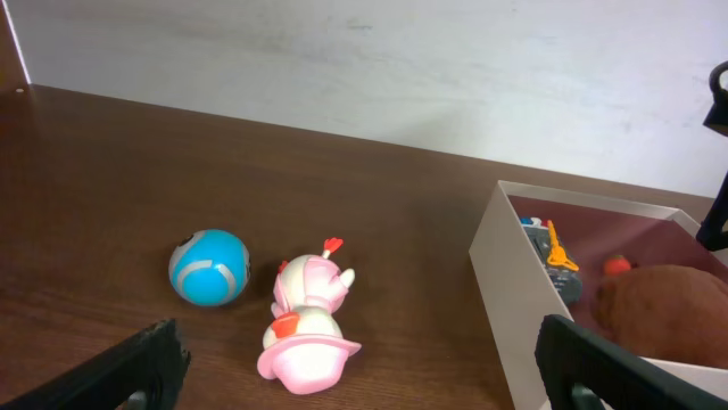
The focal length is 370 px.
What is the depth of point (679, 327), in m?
0.282
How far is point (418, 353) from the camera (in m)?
0.291
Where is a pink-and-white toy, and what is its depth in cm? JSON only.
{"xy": [307, 352], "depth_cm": 22.8}
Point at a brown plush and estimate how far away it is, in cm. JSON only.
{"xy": [661, 305], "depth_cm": 29.4}
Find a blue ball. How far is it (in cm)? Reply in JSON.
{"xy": [211, 256], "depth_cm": 26.6}
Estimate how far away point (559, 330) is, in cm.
8.7
